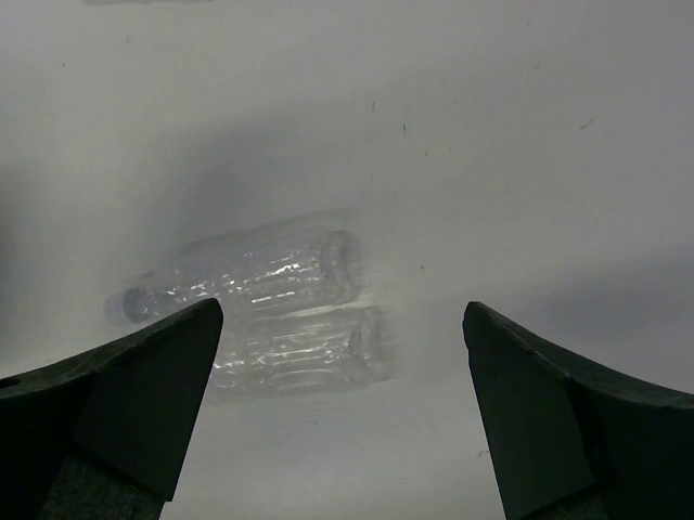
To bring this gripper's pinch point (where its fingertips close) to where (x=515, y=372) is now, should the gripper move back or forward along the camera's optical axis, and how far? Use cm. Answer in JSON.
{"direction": "back", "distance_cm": 5.1}

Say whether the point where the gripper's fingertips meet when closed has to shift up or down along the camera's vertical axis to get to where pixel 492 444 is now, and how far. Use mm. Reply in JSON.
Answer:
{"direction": "down", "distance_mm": 33}

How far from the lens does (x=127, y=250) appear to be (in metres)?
0.41

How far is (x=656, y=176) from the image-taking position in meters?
0.32

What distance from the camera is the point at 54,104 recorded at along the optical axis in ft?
1.46

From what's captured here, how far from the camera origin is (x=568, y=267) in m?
0.33

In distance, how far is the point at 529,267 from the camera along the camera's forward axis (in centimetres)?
33.6

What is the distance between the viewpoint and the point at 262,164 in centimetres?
39.0

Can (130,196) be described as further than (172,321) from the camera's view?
Yes

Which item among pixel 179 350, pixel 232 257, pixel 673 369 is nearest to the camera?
pixel 179 350

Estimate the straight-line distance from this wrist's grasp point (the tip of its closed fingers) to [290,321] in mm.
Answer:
231

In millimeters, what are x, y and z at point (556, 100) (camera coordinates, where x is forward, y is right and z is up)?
(343, 163, 127)

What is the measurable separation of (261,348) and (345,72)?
25.8 cm

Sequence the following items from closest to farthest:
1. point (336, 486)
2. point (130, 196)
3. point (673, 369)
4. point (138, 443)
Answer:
point (138, 443)
point (673, 369)
point (336, 486)
point (130, 196)

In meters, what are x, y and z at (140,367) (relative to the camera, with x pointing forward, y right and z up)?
(0.099, -0.050, -0.026)

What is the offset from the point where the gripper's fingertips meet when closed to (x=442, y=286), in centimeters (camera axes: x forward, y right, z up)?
(19.9, 7.6, -0.5)

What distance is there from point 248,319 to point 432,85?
260 millimetres

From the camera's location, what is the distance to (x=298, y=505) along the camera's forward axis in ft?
1.18

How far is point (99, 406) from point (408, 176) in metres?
0.31

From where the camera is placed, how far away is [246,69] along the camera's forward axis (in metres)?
0.40

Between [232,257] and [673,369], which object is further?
[232,257]

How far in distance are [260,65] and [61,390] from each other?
15.19 inches

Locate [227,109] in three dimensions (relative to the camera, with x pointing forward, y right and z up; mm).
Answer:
(402, -123, 140)

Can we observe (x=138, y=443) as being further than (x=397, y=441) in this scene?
No

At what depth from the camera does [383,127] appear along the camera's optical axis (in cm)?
37.0

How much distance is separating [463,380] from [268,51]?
34.4cm

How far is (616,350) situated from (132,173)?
45.6cm
